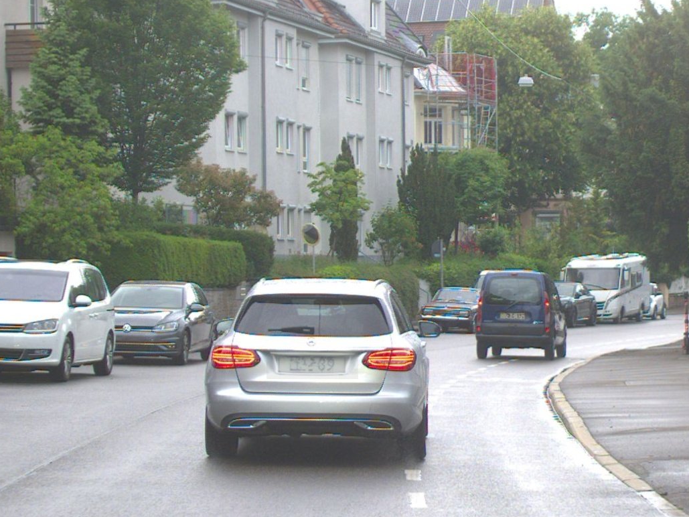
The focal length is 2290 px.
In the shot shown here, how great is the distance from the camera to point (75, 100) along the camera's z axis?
54.8 m

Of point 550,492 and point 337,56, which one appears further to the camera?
point 337,56

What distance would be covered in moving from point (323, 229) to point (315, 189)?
21.9 feet

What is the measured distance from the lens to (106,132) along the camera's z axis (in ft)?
181

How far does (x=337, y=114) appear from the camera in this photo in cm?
7998

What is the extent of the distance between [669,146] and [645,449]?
33286 mm

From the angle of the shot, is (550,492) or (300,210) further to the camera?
(300,210)

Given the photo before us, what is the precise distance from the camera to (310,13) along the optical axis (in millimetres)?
75695

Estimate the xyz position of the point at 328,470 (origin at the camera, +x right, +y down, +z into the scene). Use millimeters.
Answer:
(-120, 1542, 16795)

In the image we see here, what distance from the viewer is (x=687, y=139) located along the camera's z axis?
51.4 meters

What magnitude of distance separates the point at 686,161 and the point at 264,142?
23418mm

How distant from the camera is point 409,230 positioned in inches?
3085

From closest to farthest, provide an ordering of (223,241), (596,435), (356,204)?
(596,435) < (223,241) < (356,204)

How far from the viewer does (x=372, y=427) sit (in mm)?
17127

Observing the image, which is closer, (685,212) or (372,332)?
(372,332)

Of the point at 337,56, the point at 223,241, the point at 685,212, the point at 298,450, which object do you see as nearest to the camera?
the point at 298,450

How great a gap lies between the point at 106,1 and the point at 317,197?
69.6 ft

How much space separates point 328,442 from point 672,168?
1391 inches

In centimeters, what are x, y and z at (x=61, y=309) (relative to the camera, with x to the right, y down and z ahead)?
(-380, 67, 3097)

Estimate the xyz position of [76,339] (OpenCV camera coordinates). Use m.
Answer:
(-3.61, 1.09, 31.02)

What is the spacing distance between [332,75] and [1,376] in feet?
167

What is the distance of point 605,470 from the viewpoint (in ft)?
56.5

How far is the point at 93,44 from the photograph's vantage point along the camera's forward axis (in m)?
56.3
